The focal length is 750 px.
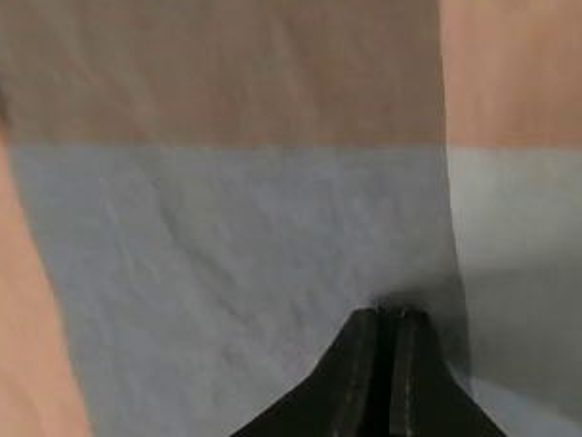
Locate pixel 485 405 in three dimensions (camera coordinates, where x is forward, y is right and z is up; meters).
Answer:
(0.140, 0.037, -0.036)

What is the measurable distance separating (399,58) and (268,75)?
0.98 inches

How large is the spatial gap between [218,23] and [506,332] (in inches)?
2.96

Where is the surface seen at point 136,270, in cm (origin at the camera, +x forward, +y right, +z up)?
(16.8, -3.2, -1.1)

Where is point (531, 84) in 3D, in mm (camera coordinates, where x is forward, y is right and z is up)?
(113, 37, 21)

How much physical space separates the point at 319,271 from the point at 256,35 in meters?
0.045

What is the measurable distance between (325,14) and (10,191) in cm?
8.8

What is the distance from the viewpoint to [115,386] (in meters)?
0.188

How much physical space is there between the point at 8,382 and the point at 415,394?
142 mm

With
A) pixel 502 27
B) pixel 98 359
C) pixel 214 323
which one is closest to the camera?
pixel 502 27

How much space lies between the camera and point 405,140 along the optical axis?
127mm

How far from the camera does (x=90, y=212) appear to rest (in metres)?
0.168

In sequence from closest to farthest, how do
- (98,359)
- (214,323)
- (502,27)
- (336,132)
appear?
(502,27), (336,132), (214,323), (98,359)

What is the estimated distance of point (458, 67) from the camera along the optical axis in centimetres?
11.8

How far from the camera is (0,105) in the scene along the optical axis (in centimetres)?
16.8

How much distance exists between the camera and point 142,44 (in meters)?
0.144

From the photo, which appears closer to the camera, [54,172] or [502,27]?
[502,27]

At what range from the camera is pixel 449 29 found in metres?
0.116

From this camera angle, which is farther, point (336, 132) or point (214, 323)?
point (214, 323)

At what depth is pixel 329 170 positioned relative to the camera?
5.36 inches

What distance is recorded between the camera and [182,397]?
17.8 cm

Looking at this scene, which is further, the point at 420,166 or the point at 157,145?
the point at 157,145

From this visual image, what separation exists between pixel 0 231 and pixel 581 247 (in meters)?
0.130
